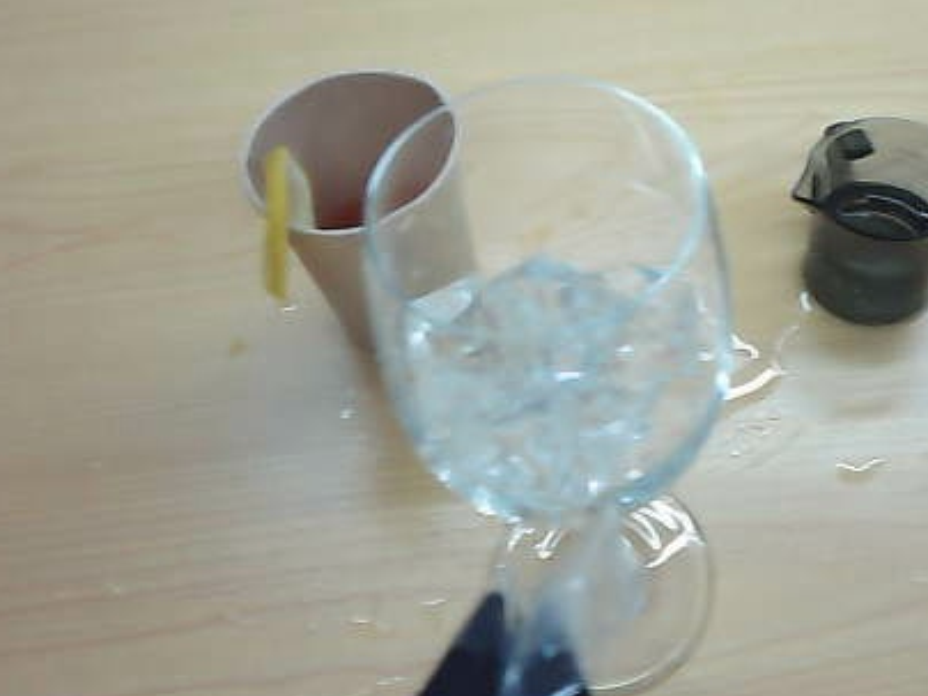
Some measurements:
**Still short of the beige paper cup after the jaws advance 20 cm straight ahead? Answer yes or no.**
Yes

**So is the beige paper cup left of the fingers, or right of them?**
Left

